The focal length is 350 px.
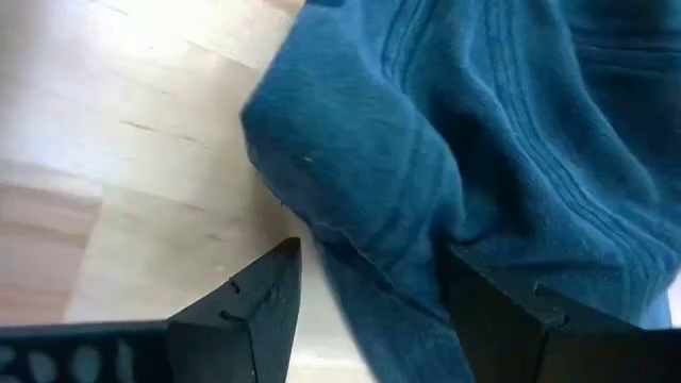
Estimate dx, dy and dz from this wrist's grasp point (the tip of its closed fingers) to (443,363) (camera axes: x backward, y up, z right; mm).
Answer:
(-11, -40, 25)

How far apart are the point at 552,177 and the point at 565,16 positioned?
7.0 centimetres

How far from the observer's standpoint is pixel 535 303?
0.216 feet

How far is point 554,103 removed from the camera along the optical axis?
133mm

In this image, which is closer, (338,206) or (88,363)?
(88,363)

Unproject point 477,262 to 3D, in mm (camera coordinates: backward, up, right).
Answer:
(-88, -17, 34)

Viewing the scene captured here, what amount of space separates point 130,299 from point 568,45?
0.184 meters

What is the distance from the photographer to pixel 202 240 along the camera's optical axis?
113 millimetres

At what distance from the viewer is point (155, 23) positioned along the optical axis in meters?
0.101

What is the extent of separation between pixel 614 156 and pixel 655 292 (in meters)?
0.050

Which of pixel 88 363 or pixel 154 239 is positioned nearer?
pixel 88 363

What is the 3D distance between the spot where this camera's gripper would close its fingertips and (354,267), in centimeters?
1.3

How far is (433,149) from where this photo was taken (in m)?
0.095

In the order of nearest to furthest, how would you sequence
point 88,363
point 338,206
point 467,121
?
point 88,363
point 338,206
point 467,121

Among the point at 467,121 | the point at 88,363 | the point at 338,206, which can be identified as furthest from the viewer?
the point at 467,121

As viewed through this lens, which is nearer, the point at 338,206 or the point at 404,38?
the point at 338,206

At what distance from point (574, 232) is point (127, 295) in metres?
0.146

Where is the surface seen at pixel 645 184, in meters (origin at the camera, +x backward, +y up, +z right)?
(-0.132, 0.004, 0.117)

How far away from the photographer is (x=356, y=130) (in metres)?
0.088

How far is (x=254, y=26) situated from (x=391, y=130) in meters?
0.059

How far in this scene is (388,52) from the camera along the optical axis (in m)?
0.115

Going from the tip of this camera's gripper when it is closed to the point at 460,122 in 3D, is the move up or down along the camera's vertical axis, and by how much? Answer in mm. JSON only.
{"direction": "up", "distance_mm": 44}

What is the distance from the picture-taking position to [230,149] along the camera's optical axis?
113 millimetres

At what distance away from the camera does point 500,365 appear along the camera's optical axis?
73 millimetres

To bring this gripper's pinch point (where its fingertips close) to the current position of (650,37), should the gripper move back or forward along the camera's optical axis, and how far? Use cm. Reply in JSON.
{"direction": "forward", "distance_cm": 2.7}

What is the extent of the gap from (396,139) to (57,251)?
0.101 meters

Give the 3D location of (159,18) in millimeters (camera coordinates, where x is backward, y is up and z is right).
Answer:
(-101, 52, -55)
